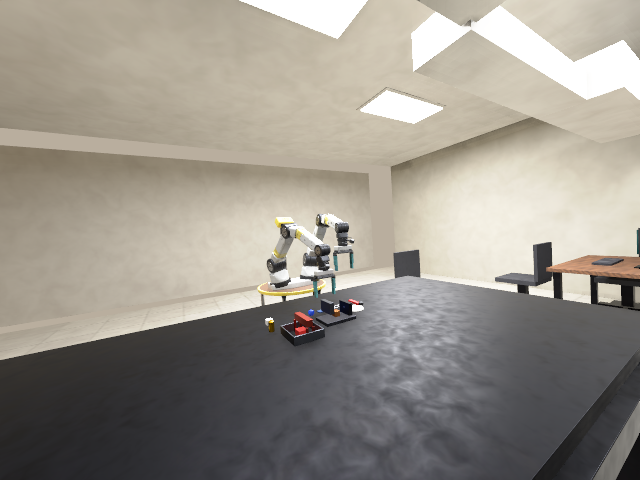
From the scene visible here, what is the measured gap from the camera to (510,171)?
4875 mm

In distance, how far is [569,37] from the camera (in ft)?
8.436

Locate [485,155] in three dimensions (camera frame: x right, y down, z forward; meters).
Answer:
(3.515, -1.795, 5.244)

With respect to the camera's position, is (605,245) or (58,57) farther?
(605,245)

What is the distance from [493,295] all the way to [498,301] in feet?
0.438

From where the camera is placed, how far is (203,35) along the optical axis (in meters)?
2.245

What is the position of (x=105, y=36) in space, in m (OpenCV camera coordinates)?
(-1.900, -1.802, 2.187)

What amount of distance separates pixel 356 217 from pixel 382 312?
7.112m

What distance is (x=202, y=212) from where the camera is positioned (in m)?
6.022

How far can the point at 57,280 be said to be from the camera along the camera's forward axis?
4771 mm

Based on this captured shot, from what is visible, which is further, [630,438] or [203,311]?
[203,311]

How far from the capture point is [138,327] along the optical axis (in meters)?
3.929

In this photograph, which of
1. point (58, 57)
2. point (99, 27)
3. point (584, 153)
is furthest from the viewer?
point (584, 153)

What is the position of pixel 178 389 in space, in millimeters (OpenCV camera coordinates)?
(-450, 476, 786)

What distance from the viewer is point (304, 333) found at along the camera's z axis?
112.8 centimetres

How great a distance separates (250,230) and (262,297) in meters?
4.783

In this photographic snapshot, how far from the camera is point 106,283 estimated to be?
5.130m

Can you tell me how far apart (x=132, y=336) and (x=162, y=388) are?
0.647 m

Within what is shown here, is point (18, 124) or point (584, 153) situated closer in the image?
point (18, 124)

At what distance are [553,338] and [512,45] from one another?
160.0 centimetres

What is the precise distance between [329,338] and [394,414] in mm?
487

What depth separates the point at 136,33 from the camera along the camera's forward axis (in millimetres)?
2177

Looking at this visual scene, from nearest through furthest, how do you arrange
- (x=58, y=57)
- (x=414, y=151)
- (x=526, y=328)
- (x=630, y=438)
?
(x=630, y=438), (x=526, y=328), (x=58, y=57), (x=414, y=151)
